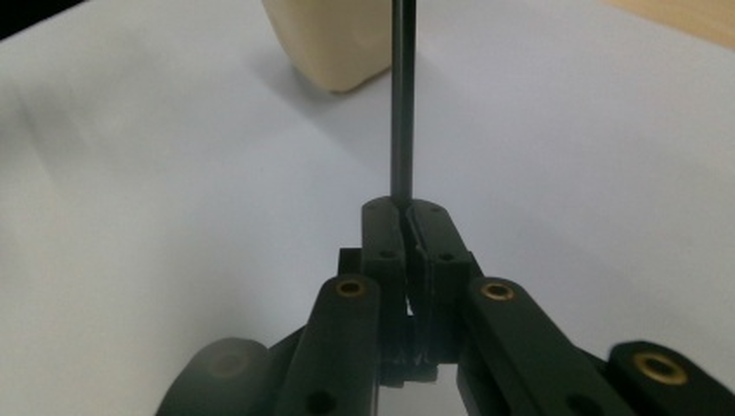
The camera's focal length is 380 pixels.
[request] Calculate the distance from the cream square cup at (x=338, y=44) to the spot at (x=260, y=338).
A: 0.091 m
B: 0.179 m
[reply] B
[request] What's the distance from my viewpoint to the cream square cup at (x=338, y=44)?
A: 0.236 m
B: 0.331 m
C: 0.465 m
[reply] A
[request] How far is the spot at (x=59, y=352) from me, looking through this camera?
A: 0.330 m
B: 0.827 m
C: 0.209 m
D: 0.523 m
[reply] C
[request] the spot at (x=455, y=215) or the spot at (x=117, y=167) nearer to camera
A: the spot at (x=117, y=167)
B: the spot at (x=455, y=215)
[reply] B
[request] Which is the far one, the spot at (x=260, y=338) or the spot at (x=278, y=221)?
A: the spot at (x=278, y=221)
B: the spot at (x=260, y=338)
[reply] A
[request] Measure the spot at (x=59, y=352) to the spot at (x=117, y=167), straight line.
A: 0.041 m
B: 0.240 m
C: 0.074 m
D: 0.133 m
[reply] D
[request] how far away is the spot at (x=605, y=113) from the spot at (x=455, y=215)
A: 0.114 m
B: 0.174 m
[reply] A
[request] Depth reading at the spot at (x=659, y=122)?
A: 0.215 m
B: 0.453 m
C: 0.954 m
[reply] A
